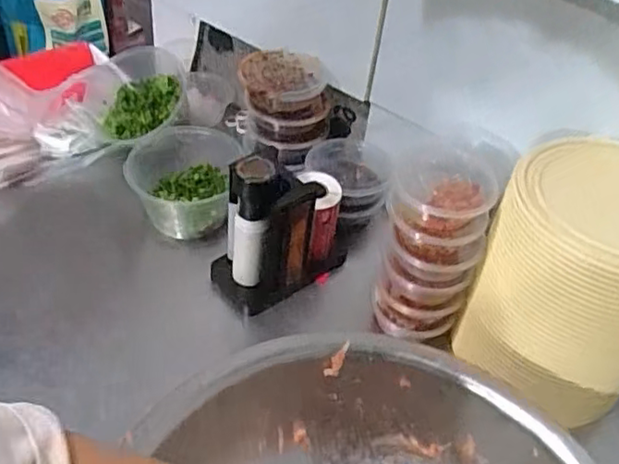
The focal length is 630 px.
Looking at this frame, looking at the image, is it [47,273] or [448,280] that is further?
[47,273]

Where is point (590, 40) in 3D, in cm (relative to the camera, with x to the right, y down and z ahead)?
(25.2, -17.3, 56.4)

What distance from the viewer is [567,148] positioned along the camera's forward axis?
0.551 meters

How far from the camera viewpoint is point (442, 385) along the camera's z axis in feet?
1.762

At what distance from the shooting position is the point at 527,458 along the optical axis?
509 millimetres

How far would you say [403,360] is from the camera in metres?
0.533

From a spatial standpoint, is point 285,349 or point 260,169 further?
point 260,169

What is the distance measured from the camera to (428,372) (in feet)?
1.751

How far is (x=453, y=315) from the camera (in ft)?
2.065

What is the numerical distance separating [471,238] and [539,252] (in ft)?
0.190

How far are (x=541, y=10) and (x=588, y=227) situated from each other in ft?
0.677

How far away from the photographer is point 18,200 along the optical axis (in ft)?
2.554

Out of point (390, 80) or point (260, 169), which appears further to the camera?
point (390, 80)

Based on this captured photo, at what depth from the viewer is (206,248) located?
727 mm

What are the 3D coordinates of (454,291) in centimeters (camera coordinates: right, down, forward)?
(13.6, 5.5, 60.5)

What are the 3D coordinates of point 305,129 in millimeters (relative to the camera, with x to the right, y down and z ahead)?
(-5, -126, 772)

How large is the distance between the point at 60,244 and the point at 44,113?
0.217 m

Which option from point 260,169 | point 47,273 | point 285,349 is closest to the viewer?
point 285,349

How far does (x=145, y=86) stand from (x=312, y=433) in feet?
1.688

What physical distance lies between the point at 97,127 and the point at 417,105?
40.5 centimetres

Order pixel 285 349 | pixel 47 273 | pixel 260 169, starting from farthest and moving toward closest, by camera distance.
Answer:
pixel 47 273 > pixel 260 169 > pixel 285 349

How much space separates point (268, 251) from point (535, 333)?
264 millimetres

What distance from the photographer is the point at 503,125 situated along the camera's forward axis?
0.673 m
